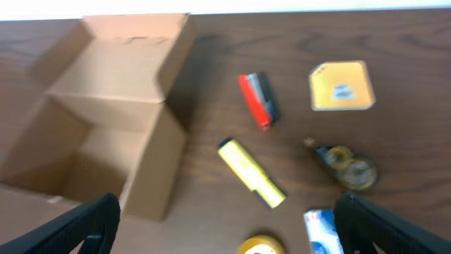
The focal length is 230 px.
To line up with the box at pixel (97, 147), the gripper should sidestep left.
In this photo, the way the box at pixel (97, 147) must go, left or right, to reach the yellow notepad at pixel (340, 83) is right.
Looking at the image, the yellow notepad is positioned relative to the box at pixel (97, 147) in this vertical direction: up.
